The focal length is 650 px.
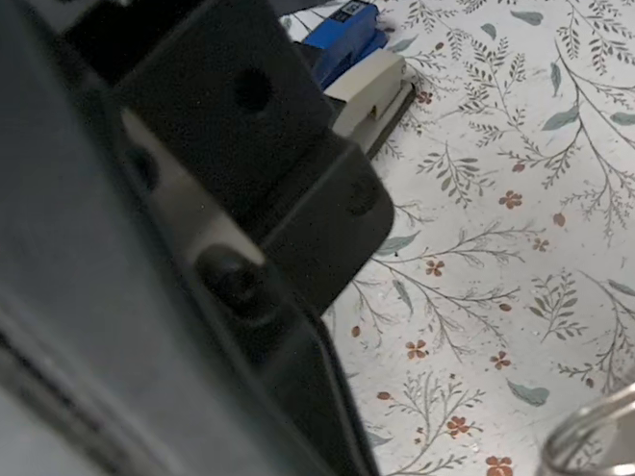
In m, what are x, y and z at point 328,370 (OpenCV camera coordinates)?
(0.002, 0.019, 0.101)

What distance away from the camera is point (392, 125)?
1.785 ft

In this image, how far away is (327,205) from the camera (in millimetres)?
123

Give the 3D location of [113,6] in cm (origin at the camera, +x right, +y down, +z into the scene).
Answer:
(-2.6, -2.9, 11.0)

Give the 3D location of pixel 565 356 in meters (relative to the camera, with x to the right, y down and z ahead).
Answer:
(0.153, 0.068, 0.381)

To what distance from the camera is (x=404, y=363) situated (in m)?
0.407

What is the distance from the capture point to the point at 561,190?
466mm

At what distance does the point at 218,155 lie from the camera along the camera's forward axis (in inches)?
4.63

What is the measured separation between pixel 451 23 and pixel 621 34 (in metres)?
0.152

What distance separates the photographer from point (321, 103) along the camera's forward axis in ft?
0.415

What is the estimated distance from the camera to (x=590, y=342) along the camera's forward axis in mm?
382

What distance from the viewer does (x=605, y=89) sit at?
1.709 ft

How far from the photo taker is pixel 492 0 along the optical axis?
2.046 feet

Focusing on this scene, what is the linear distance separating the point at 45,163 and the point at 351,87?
0.455 meters
